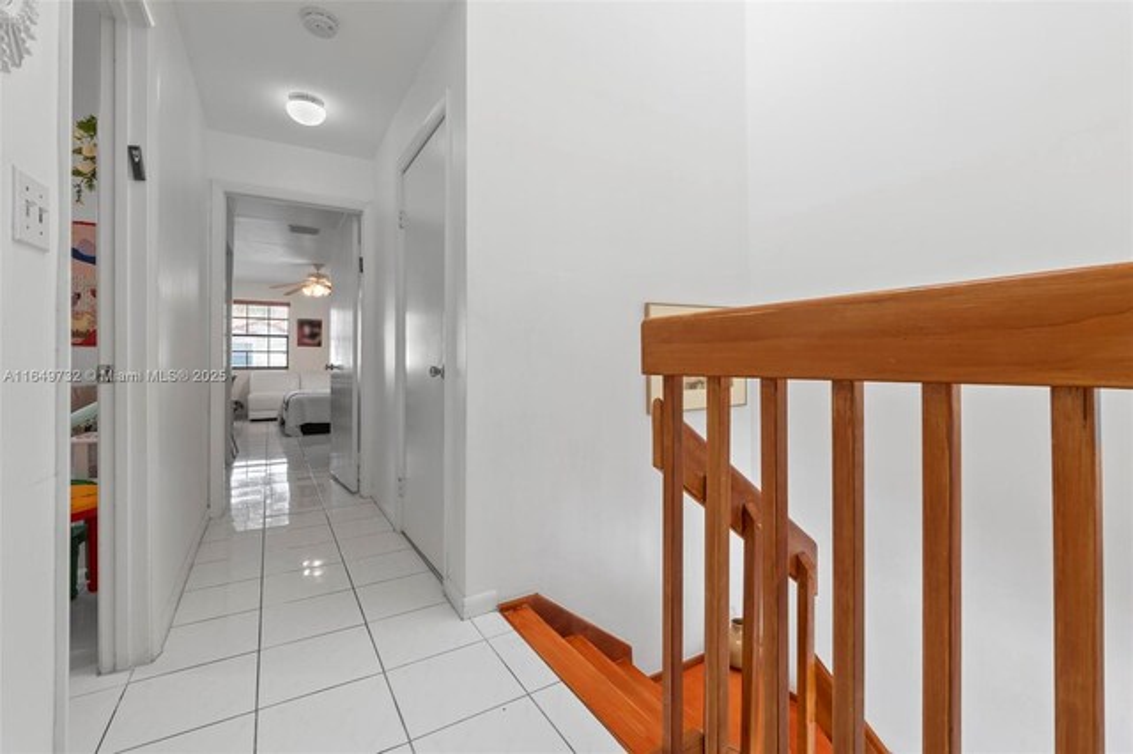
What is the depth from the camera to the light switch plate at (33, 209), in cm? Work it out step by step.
Edges: (14, 166), (46, 251)
Actual size parallel to the image plane ≈ 15.5 cm
Size in the image = √((46 - 14)² + (251 - 166)²) = 91 px
Focal length ≈ 480 px
Distance from the camera = focal length · actual size / size in the image = 480 · 15.5 / 91 = 81.8 cm
